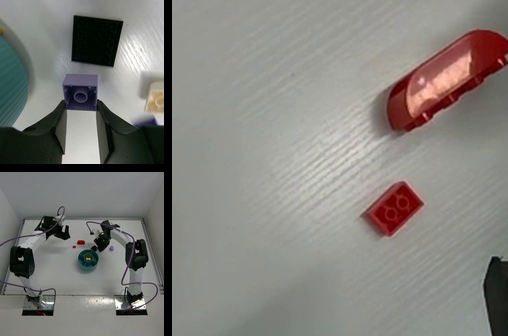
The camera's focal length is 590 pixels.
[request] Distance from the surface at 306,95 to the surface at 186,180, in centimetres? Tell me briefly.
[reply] Somewhere around 7.2 centimetres.
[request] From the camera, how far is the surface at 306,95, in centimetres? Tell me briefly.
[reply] Estimated at 29.3 centimetres.
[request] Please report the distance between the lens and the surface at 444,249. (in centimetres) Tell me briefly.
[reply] 29.9 centimetres.
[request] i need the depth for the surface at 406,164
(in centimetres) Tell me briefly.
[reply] About 30.0 centimetres from the camera.
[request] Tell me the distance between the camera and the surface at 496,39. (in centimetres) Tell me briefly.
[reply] About 28.4 centimetres from the camera.
